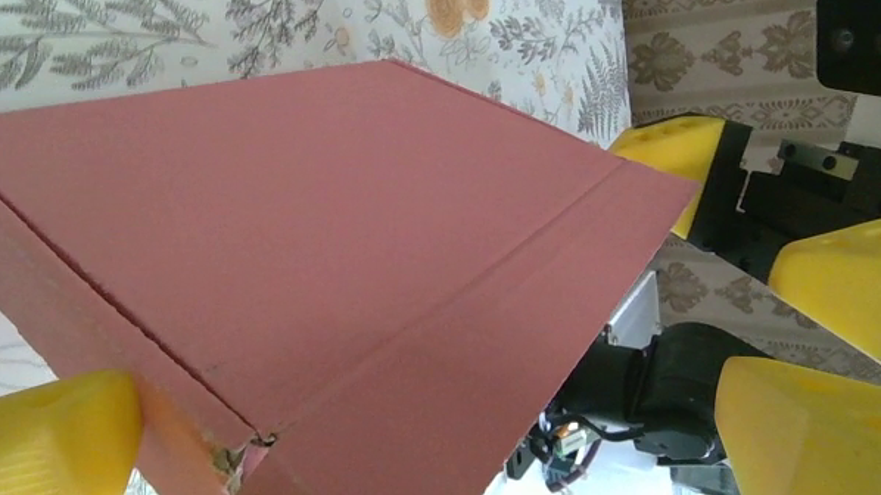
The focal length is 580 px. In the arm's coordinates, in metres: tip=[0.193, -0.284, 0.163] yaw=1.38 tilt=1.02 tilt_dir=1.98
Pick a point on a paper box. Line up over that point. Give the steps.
Paper box: at (361, 264)
Spot straight below the gripper: (416, 388)
Error right in the picture ≈ 0.016 m (as if seen from straight overhead; perspective puts the point's pixel left of the landing spot)
Error up in the picture ≈ 0.018 m
Picture right, in the arm's axes = (cos(yaw), sin(yaw)) = (cos(1.38), sin(1.38)) = (0.190, 0.982)
Picture up, in the arm's axes = (-sin(yaw), cos(yaw)) = (-0.982, 0.190)
Move = error right × picture right + error up × picture up = 0.016 × (0.190, 0.982) + 0.018 × (-0.982, 0.190) = (-0.015, 0.019) m
Goal = tip + move = (0.193, -0.284) + (-0.015, 0.019) = (0.178, -0.265) m
Length of the move = √((-0.015)² + 0.019²) = 0.024 m
Lined up before the move (within 0.02 m)? 0.024 ≥ 0.02, so no
